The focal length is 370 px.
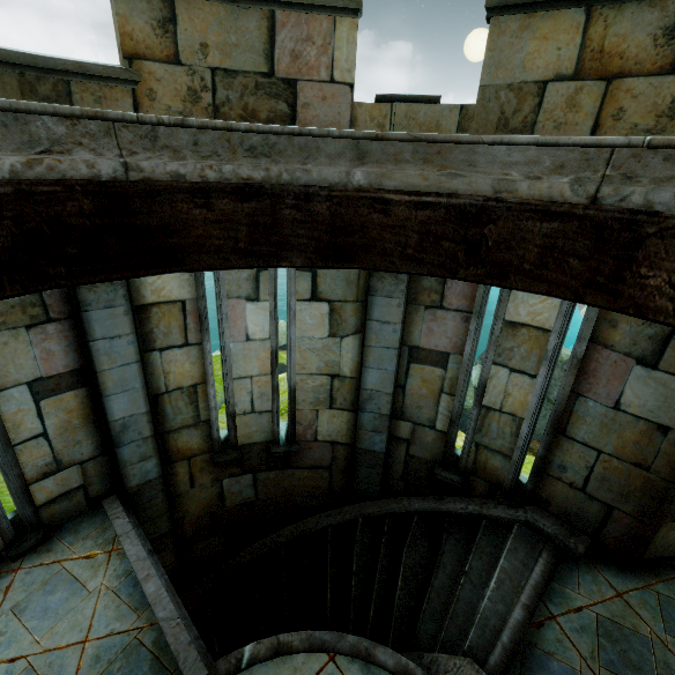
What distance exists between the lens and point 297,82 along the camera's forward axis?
12.8ft

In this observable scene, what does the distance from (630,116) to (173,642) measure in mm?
6520

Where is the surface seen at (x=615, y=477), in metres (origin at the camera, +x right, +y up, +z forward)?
(3.21, -1.62, 4.33)

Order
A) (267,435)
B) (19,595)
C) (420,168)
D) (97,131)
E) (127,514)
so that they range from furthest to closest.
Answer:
(267,435)
(127,514)
(19,595)
(420,168)
(97,131)

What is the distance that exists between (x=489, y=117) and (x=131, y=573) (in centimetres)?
639

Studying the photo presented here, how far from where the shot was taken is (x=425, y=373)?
209 inches

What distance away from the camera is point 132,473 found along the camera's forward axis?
5045mm

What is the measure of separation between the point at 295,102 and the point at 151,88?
1.44 meters

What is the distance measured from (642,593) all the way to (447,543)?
2164 millimetres

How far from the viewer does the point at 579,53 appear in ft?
11.0

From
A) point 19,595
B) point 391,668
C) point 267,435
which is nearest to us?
point 391,668

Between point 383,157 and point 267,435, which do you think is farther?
point 267,435

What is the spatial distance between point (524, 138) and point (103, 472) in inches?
226

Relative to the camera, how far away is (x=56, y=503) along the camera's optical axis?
15.1ft

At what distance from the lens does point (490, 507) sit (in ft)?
17.6

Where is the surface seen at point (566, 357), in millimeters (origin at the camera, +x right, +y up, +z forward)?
(11048, -956, 17888)

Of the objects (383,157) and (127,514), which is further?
(127,514)

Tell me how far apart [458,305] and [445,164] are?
322cm

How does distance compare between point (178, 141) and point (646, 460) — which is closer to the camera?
point (178, 141)

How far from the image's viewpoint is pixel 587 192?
146 cm

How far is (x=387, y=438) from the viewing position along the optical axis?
5.93m

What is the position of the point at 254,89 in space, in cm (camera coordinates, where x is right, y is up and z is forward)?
(-89, 267, 390)

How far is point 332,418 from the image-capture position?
5943 millimetres
